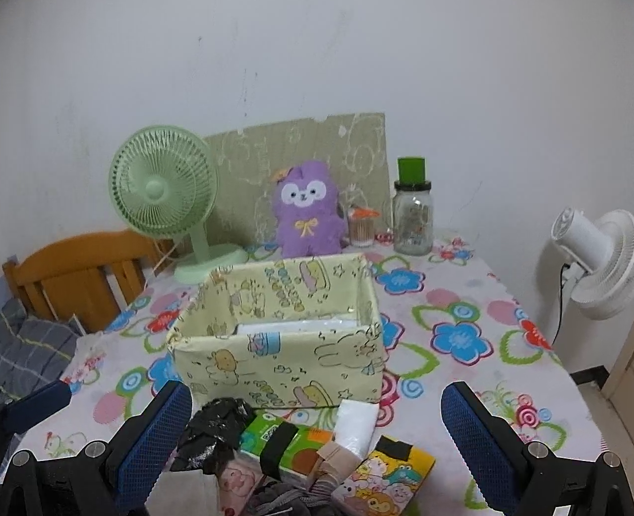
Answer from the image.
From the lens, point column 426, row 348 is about 33.5 cm away.
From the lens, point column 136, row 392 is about 31.4 cm away.
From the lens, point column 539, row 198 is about 63.3 cm away.
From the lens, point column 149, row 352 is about 38.8 cm away.
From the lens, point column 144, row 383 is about 32.9 cm away.
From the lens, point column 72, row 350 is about 71.0 cm away.
